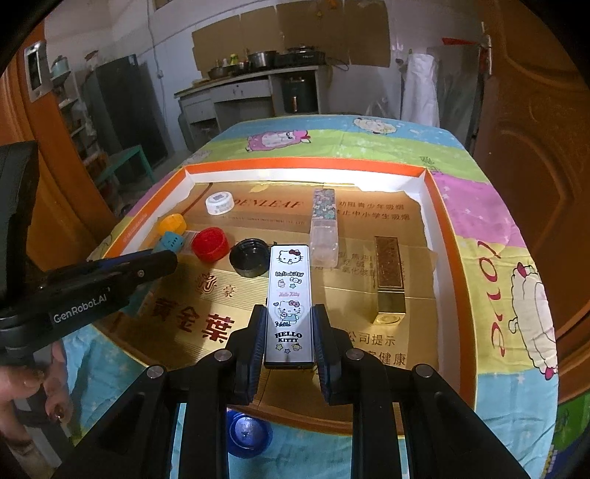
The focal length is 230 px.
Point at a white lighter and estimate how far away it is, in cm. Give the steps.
Position in the image: (290, 295)
Endpoints: (266, 305), (311, 305)
Apparent size = 311 - 266 = 45 px
Physical size: about 2.5 cm
Distance from the camera = focal length * physical size / apparent size = 230 * 2.5 / 45 = 12.8 cm
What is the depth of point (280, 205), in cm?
22.6
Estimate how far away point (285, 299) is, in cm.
12.4
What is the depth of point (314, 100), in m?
1.353
